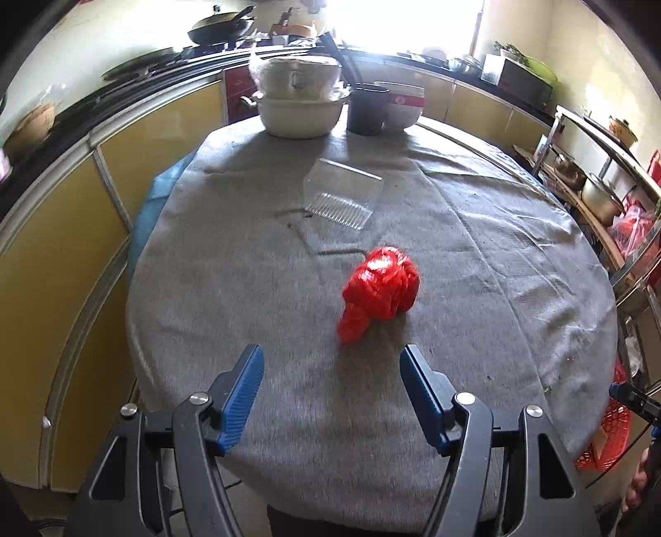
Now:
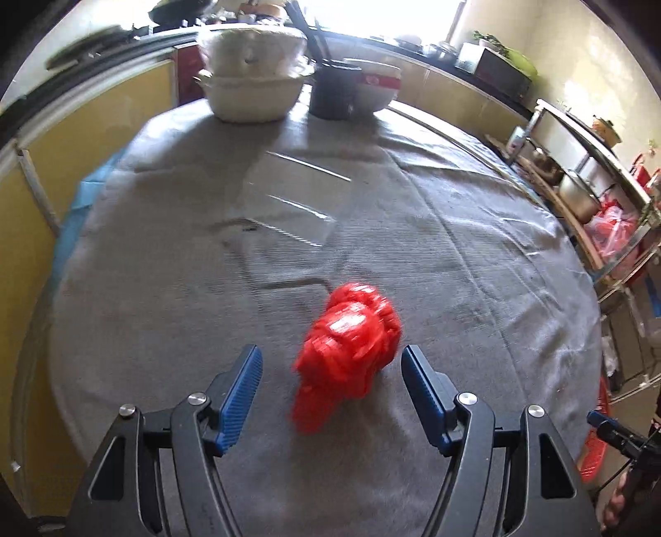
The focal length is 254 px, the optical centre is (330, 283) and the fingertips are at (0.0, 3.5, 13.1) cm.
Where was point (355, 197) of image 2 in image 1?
[387, 196]
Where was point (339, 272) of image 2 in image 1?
[374, 246]
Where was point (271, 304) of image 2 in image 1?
[323, 264]
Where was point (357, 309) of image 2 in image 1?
[386, 259]
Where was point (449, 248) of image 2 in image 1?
[464, 234]
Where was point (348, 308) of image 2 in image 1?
[380, 258]
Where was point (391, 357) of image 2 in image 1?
[411, 300]
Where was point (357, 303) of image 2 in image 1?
[386, 256]
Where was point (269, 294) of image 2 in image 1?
[322, 258]
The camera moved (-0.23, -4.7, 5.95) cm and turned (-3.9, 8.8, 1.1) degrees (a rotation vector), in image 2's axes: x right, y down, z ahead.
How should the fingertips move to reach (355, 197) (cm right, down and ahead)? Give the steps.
In image 1: (387, 196)
Lens distortion: too large to triangulate
Estimated depth ≈ 25.4 cm
Right of the camera ≈ 2.7 cm
Down from the camera ≈ -9.0 cm
From the fingertips = (right, down, depth) - fingertips = (2.7, -9.0, 25.4) - (0.0, 3.5, 13.1) = (2.7, -12.5, 12.3) cm
If I closed now, would that point be between the fingertips? no
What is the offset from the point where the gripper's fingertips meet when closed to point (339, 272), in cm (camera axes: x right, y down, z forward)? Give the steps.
In image 1: (374, 246)
Lens distortion: small
With the camera's turn undone = (374, 246) rotated by (3.9, -8.8, -1.1) degrees = (334, 228)
Disparity in y = 228 - 272 = -44 px
Pixels from centre = 228 - 283 = -55 px
Depth = (focal length * move down - pixels from centre * move ahead) / disparity = (254 * (-4.7) - (-55) * 5.95) / (-44) = (-1193.8 - (-327.25)) / (-44) = -866.55 / (-44) = 19.7 cm
Right of the camera = (x - centre x) * depth / focal length = (339 - 330) * 19.7 / 254 = 0.7 cm
Down from the camera = (y - centre y) * depth / focal length = (272 - 283) * 19.7 / 254 = -0.9 cm
From the fingertips = (right, down, depth) - fingertips = (0.7, -0.9, 19.7) - (0.0, 3.5, 13.1) = (0.7, -4.4, 6.6) cm
If I closed now, would that point be between the fingertips? no
